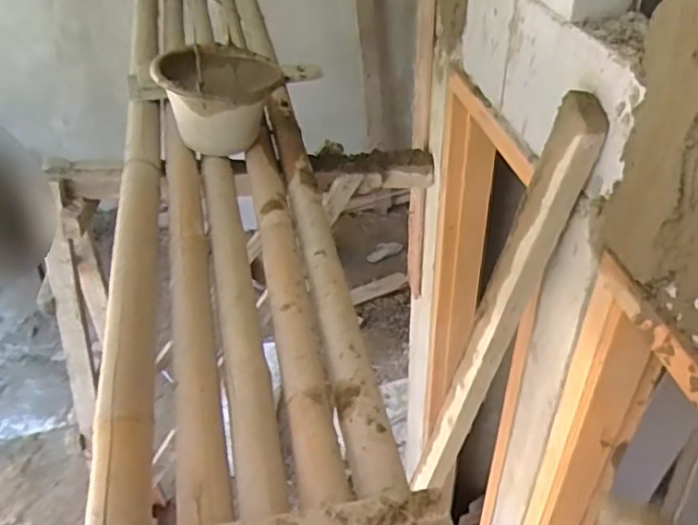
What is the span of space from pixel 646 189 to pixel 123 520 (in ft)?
2.276

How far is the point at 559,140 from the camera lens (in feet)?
2.505

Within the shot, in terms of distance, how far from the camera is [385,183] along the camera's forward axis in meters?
1.488

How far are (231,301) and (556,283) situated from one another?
0.505m

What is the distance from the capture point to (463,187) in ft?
4.688

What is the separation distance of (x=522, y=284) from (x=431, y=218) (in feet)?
2.506

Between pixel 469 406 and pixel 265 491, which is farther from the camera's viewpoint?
pixel 469 406

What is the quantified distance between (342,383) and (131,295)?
1.231 ft

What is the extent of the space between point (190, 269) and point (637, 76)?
73.7 cm

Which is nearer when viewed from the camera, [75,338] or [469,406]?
[469,406]

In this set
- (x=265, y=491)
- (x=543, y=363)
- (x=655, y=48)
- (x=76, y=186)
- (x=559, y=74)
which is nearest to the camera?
(x=655, y=48)

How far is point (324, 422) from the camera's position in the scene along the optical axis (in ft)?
2.725

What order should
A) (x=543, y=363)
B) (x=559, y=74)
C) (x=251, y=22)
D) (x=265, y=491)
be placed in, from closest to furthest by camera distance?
(x=265, y=491)
(x=559, y=74)
(x=543, y=363)
(x=251, y=22)

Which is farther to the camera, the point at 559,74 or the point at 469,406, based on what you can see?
the point at 469,406

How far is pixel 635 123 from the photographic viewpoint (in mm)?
673

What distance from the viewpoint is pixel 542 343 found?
959 mm

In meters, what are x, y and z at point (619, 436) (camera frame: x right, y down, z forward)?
(0.404, 0.259, 0.922)

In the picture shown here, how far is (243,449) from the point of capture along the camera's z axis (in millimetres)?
792

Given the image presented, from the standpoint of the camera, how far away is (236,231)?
1.200m

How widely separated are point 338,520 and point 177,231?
0.659 m

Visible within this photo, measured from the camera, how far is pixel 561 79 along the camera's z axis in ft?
2.743

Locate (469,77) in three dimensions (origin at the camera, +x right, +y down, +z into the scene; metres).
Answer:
(0.237, -0.364, 1.216)

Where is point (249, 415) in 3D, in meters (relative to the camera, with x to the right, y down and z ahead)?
(-0.133, 0.205, 0.828)
